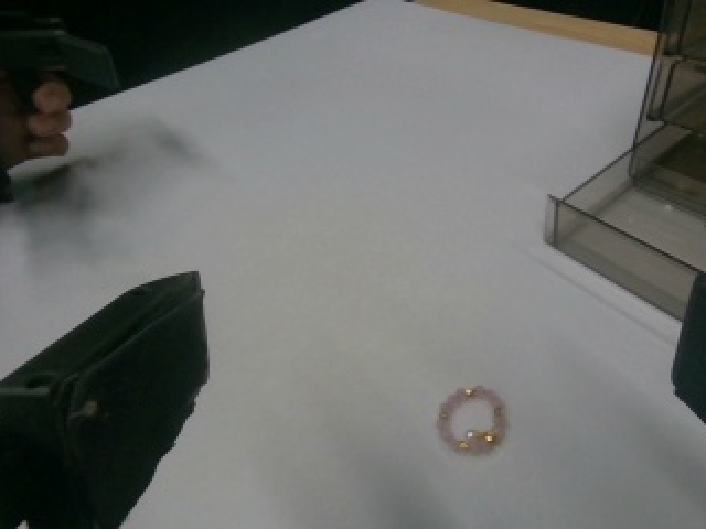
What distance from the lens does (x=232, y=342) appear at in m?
0.234

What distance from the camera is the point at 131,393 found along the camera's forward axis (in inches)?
2.54

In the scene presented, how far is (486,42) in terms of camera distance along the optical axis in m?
0.445

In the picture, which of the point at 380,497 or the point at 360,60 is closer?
the point at 380,497

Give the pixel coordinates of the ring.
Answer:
(473, 422)

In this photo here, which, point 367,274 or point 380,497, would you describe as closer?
point 380,497

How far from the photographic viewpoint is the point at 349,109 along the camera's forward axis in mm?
394

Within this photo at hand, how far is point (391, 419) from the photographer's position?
0.614 ft

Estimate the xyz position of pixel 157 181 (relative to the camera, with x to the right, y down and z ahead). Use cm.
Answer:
(-14.3, -6.1, 36.5)

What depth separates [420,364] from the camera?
0.665ft

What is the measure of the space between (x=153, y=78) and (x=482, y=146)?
456 mm

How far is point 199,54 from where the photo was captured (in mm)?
611

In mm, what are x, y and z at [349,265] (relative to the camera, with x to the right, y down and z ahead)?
(-1, 1, 257)

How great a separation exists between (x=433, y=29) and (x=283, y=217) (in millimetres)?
319

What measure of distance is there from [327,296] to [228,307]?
0.052 metres

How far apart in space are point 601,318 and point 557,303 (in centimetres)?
2.0

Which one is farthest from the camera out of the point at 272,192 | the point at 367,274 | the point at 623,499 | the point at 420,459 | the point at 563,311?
the point at 272,192

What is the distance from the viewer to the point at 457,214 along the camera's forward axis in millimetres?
270
